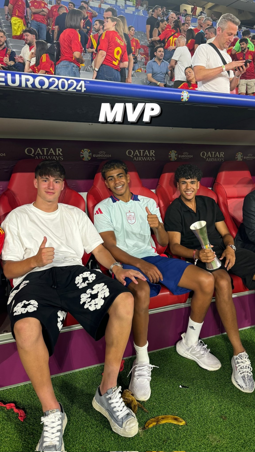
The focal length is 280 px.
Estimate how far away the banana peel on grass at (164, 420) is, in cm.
128.7
